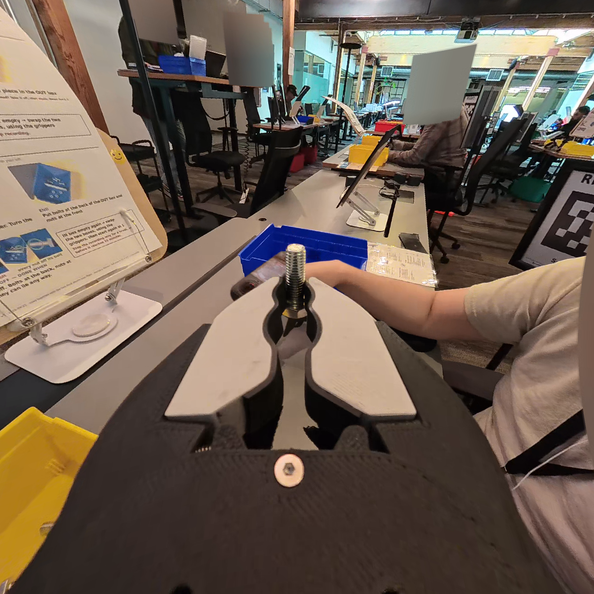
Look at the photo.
Need the closer of the spot at (513, 287) and the spot at (135, 429) to the camera.
the spot at (135, 429)
In this image, which is closer: the spot at (457, 150) or the spot at (331, 272)?
the spot at (331, 272)
In this picture, how far from the camera is the spot at (123, 185) (cm)?
44.6 cm
What's the depth to the spot at (116, 95) (cm)?
411.8 cm
Where along the depth axis is the spot at (128, 178), counting from the camera (cm)?
45.6 cm
